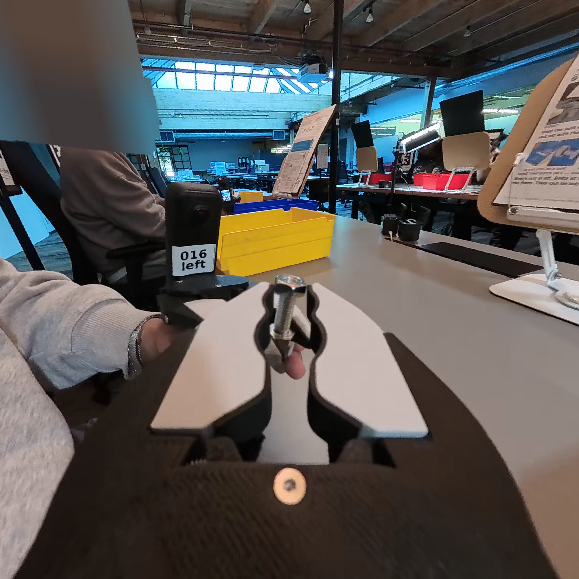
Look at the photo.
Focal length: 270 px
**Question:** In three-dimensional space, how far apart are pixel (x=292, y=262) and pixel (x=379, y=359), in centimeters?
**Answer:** 56.2 cm

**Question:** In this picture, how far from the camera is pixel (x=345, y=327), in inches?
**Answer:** 3.8 in

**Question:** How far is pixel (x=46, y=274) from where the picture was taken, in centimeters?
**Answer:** 31.3 cm

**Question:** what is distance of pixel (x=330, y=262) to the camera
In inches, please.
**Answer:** 25.9 in

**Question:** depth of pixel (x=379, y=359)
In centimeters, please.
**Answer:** 8.4 cm

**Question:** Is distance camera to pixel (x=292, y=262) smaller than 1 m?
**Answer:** yes

